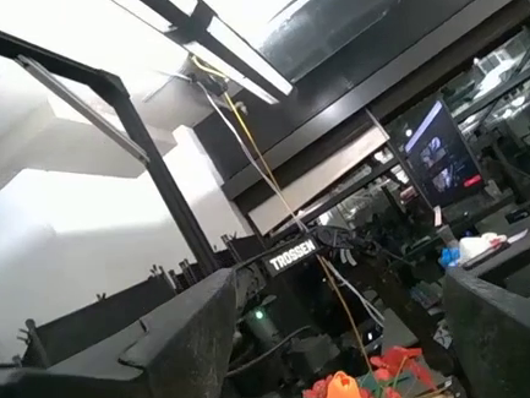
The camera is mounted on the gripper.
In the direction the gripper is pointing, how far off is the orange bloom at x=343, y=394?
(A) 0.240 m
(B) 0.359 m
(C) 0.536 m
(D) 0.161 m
A
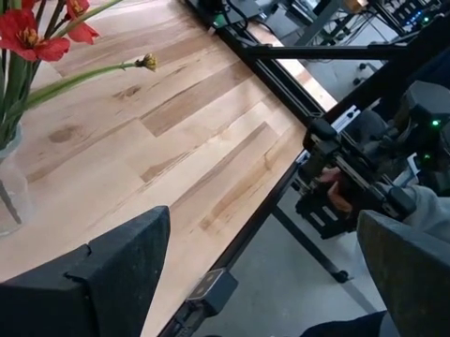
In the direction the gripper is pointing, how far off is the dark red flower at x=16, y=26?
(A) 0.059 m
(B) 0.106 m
A
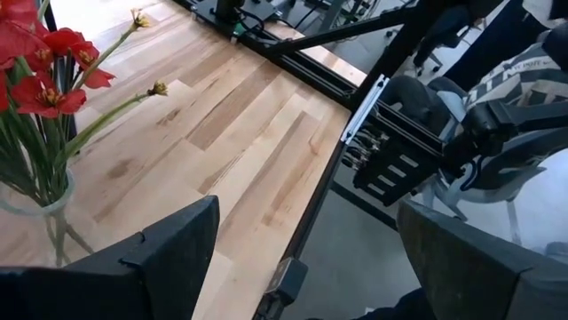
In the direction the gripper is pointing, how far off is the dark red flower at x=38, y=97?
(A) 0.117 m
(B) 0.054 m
B
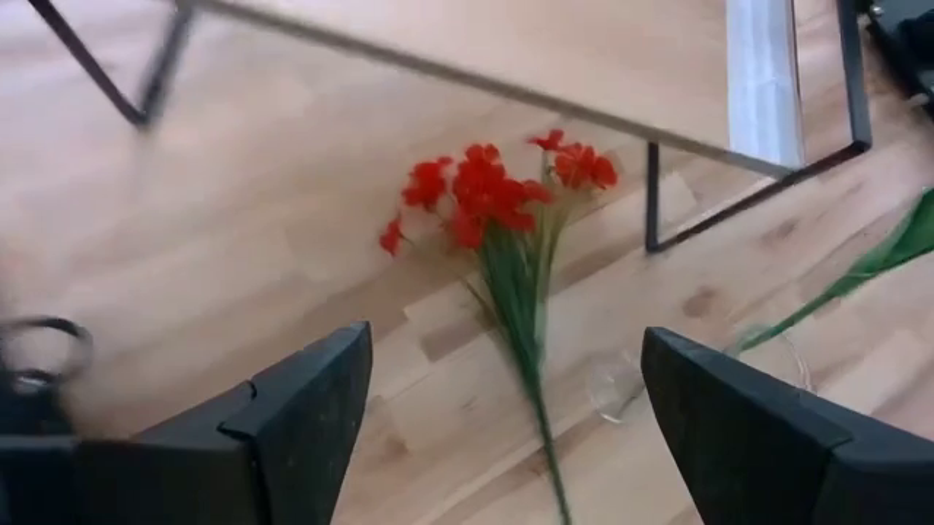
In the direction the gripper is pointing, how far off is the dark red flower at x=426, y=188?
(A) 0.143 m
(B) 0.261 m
B
